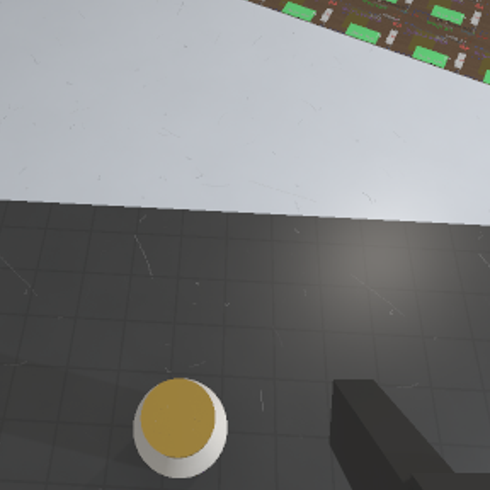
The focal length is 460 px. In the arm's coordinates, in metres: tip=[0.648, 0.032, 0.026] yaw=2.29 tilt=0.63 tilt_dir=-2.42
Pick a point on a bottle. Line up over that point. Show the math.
Bottle: pixel (179, 427)
Spot straight below the gripper: (167, 436)
Offset right in the picture ≈ 0.005 m
Offset up in the picture ≈ 0.003 m
Picture right, in the arm's axes = (cos(yaw), sin(yaw)) = (cos(2.29), sin(2.29)) = (-0.659, 0.752)
Picture up, in the arm's axes = (-sin(yaw), cos(yaw)) = (-0.752, -0.659)
Move = offset right × picture right + offset up × picture up = 0.005 × (-0.659, 0.752) + 0.003 × (-0.752, -0.659) = (-0.006, 0.002) m
New position = tip + move = (0.648, 0.032) + (-0.006, 0.002) = (0.642, 0.034) m
Distance to move = √((-0.006)² + 0.002²) = 0.006 m
Lined up already (within 0.02 m)? 0.006 < 0.02, so yes
